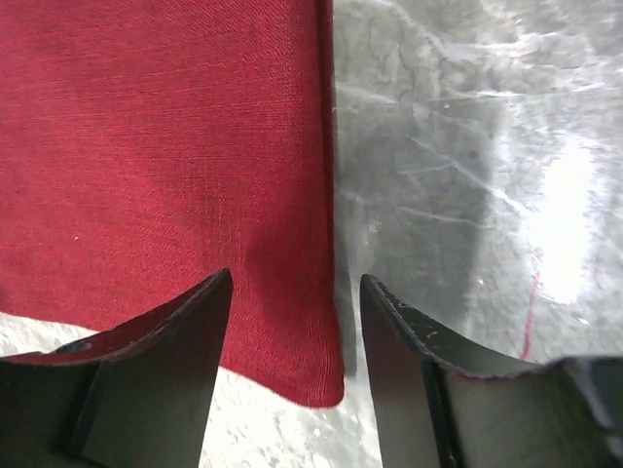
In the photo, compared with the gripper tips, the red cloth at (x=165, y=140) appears higher.
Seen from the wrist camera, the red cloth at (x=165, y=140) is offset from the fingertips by 5.8 cm to the left.
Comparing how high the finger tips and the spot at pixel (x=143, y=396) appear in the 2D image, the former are higher.
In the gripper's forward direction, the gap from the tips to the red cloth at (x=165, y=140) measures 5.7 cm.
